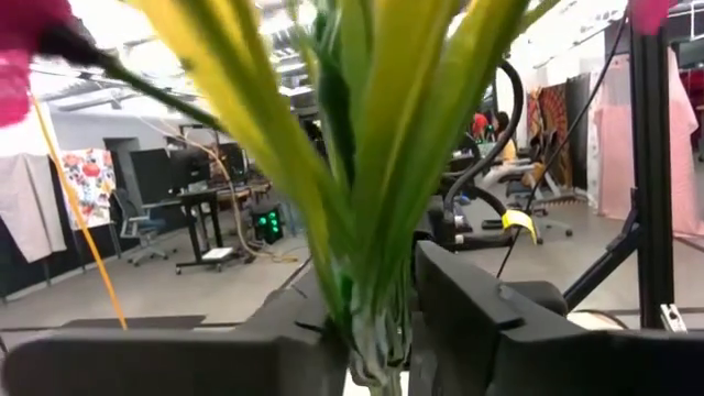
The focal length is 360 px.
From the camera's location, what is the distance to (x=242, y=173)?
16.790 ft

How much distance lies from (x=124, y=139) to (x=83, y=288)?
2.295 m

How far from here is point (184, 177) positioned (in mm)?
4265

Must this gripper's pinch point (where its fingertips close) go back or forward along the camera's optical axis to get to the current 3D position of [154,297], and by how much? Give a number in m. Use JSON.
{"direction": "forward", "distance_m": 3.608}

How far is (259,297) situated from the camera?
3.336 meters

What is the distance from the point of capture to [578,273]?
2.822m

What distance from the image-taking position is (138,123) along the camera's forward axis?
5530 mm

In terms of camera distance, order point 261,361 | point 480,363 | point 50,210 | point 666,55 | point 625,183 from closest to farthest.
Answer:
point 261,361 < point 480,363 < point 666,55 < point 625,183 < point 50,210

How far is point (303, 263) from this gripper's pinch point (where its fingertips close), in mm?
4136

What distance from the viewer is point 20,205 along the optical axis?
4377 millimetres

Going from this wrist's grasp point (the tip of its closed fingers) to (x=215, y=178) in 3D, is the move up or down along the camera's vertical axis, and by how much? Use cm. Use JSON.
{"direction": "up", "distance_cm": 31.3}

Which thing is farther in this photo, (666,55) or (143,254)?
(143,254)

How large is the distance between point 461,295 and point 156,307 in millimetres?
4022

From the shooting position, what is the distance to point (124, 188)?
540.4cm

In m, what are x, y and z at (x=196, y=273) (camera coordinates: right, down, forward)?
(-1.929, 0.873, 4.318)

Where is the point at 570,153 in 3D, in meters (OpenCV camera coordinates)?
(2.950, -0.659, 4.842)

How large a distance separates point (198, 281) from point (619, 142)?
15.864ft

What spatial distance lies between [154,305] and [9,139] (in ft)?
9.948

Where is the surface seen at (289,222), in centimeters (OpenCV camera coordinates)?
(-101.6, 33.1, 558.3)

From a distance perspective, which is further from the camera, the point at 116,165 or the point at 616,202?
the point at 116,165

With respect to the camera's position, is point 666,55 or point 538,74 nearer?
point 666,55

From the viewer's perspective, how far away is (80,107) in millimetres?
5195

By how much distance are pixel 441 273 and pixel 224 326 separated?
124.42 inches

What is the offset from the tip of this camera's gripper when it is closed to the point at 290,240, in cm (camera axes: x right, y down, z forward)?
(-93.4, 54.2, 505.2)

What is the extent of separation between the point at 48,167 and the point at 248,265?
3154 mm

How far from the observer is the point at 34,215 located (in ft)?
14.839

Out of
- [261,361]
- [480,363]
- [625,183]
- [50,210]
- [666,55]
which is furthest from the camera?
[50,210]
